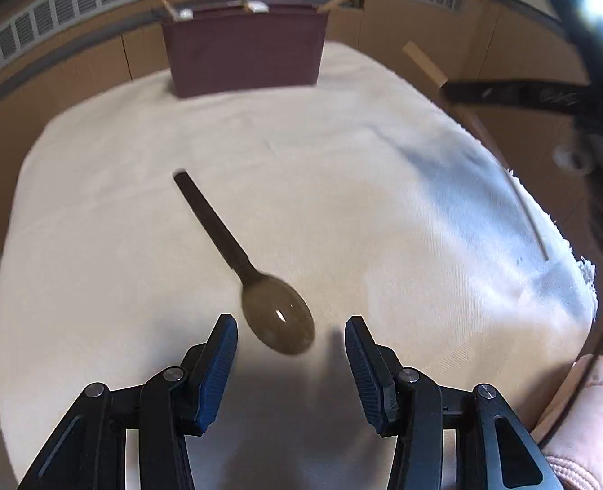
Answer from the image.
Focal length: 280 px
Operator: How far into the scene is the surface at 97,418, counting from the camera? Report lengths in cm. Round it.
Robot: 5
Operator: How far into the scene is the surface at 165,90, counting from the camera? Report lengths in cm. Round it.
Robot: 30
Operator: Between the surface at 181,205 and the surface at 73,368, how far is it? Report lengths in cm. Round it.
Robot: 14
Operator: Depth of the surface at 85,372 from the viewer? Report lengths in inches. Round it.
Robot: 4
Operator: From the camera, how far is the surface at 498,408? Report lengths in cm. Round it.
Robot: 6
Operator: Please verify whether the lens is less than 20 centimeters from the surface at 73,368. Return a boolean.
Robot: true
